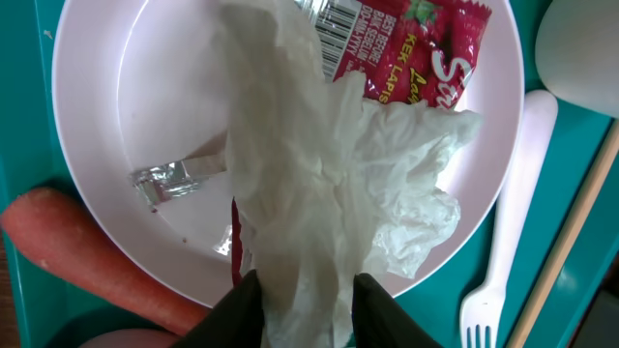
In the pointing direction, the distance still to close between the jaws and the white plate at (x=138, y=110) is 6.5 cm.
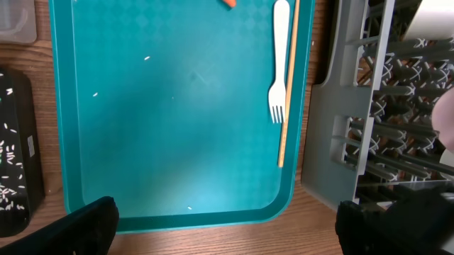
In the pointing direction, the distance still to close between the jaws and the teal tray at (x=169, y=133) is 19.6 cm.
